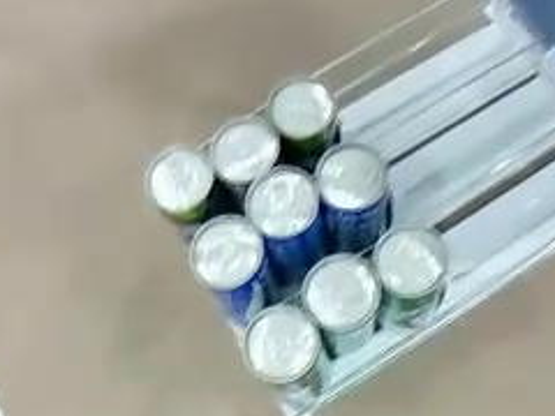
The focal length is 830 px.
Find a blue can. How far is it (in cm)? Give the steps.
Pixel: (354, 192)
Edges: (323, 203), (389, 191)
Size in pixels = √((389 - 323)² + (203 - 191)²) = 67 px
Actual size ≈ 4.7 cm
Distance from the camera = focal length × actual size / size in pixels = 830 × 4.7 / 67 = 58.2 cm
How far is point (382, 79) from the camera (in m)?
0.770
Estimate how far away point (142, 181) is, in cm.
74.9
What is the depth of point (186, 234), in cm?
65.1
